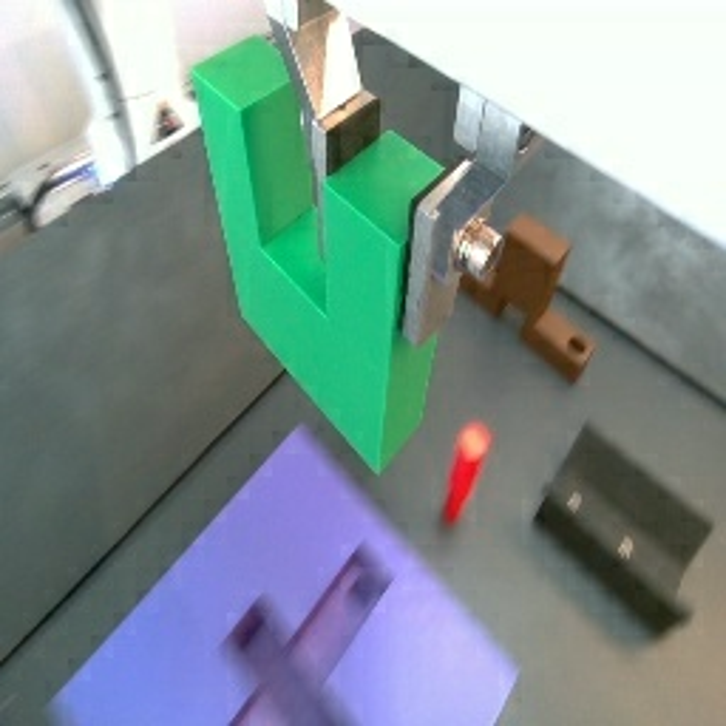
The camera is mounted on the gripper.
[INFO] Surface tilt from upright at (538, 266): 0°
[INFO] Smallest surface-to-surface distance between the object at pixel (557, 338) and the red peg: 18cm
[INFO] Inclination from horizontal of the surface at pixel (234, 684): 2°
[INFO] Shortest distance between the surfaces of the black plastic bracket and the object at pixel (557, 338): 6cm
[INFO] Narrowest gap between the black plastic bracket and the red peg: 6cm
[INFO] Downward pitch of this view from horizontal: 52°
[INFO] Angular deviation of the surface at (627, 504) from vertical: 39°
